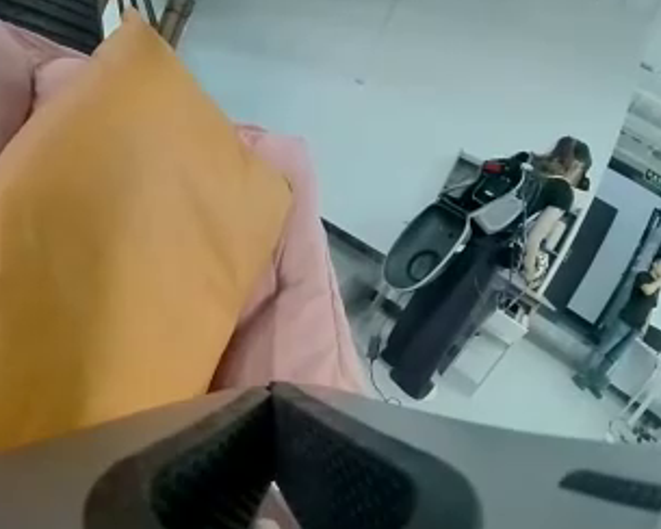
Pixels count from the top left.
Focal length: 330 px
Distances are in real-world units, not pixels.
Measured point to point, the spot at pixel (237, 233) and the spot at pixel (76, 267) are 0.2 m apart.
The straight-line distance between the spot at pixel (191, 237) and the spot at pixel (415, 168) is 2.4 m.
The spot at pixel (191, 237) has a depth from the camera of 0.3 m.
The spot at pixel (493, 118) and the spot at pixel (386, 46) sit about 1.1 m from each other.
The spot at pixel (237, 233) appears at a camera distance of 0.4 m.
